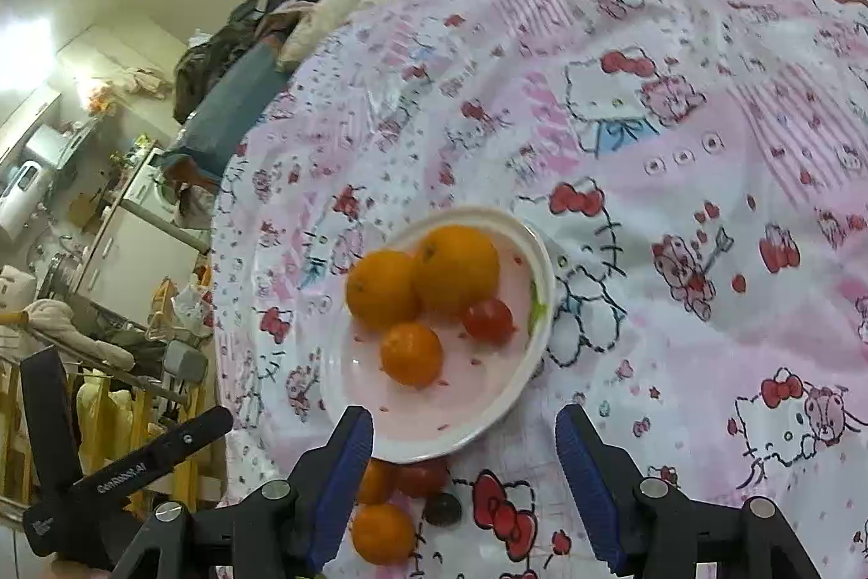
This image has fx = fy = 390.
the plate observed depth	25.7 cm
the dark red tomato at (x=486, y=320) depth from viewpoint	24.6 cm
breadth of the dark red tomato at (x=486, y=320)	3.3 cm
the pink Hello Kitty cloth depth estimate	18.7 cm
